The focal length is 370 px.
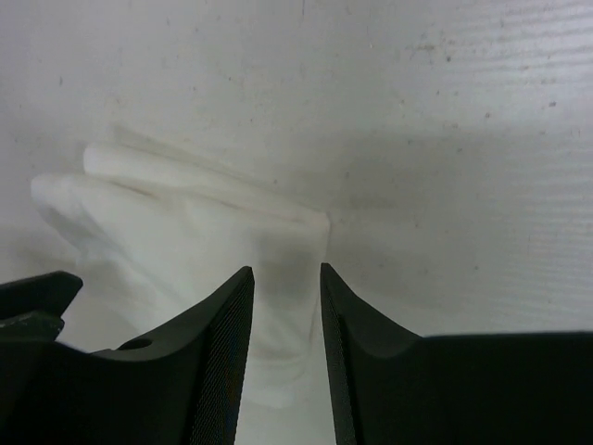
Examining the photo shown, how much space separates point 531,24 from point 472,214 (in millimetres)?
65

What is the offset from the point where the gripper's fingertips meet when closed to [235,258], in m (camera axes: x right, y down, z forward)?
(-0.026, -0.003, 0.032)

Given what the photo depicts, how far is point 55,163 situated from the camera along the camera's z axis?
25.7 cm

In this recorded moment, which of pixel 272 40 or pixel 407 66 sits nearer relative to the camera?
pixel 407 66

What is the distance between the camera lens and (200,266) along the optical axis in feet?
0.615

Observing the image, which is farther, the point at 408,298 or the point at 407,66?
the point at 408,298

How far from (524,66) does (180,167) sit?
0.157 metres

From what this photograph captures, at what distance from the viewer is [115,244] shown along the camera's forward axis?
0.197 m

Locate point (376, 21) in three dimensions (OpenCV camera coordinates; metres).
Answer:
(0.030, -0.077, 0.137)

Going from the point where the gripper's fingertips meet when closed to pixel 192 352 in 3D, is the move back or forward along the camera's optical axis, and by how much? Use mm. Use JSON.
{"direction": "back", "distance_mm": 78}

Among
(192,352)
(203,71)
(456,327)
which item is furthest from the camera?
(203,71)

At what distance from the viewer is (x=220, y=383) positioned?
0.307 ft

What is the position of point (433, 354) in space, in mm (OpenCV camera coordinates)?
(14, 13, 36)

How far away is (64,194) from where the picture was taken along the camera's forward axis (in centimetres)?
19.4

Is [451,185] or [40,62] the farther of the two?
[40,62]

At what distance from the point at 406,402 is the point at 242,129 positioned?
15.3 cm

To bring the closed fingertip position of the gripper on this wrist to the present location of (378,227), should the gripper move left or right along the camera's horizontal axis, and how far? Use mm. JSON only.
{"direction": "right", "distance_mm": 40}

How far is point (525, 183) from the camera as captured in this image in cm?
12.7

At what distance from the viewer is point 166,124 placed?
0.651 ft

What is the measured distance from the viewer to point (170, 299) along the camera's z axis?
7.94 inches

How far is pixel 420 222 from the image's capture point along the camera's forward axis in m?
0.148

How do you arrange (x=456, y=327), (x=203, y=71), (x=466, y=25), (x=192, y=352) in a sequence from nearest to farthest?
(x=192, y=352) < (x=466, y=25) < (x=456, y=327) < (x=203, y=71)

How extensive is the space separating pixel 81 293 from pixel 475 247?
0.929 ft

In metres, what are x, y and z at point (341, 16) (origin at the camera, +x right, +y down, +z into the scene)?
(0.017, -0.082, 0.142)

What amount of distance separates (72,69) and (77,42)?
17 mm

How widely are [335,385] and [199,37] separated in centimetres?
16.5

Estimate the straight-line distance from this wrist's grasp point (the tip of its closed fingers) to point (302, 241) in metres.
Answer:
0.025
